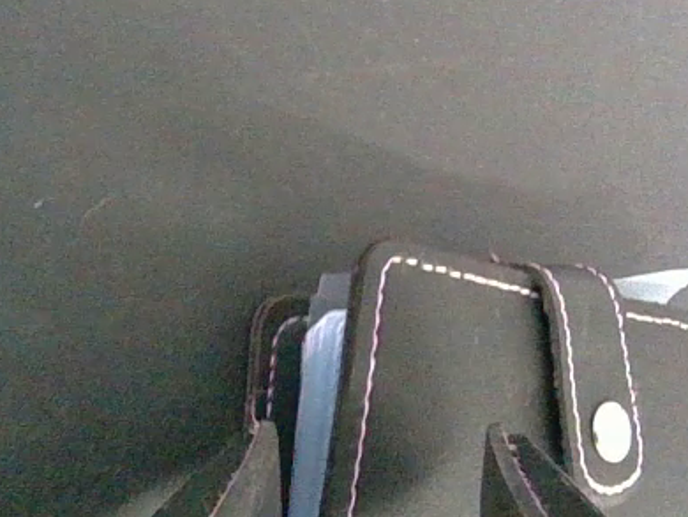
- point <108, 122> camera distance: 3.9 inches
- line length point <108, 122> to point <297, 129>: 1.2 inches
- farthest of point <119, 355> and point <210, 486>: point <119, 355>
- camera depth of point <200, 94>: 4.2 inches
- line length point <119, 355> to point <210, 486>: 1.3 inches
- further back: point <39, 232> or point <284, 129>: point <284, 129>
- point <297, 129> distance from lens: 4.6 inches
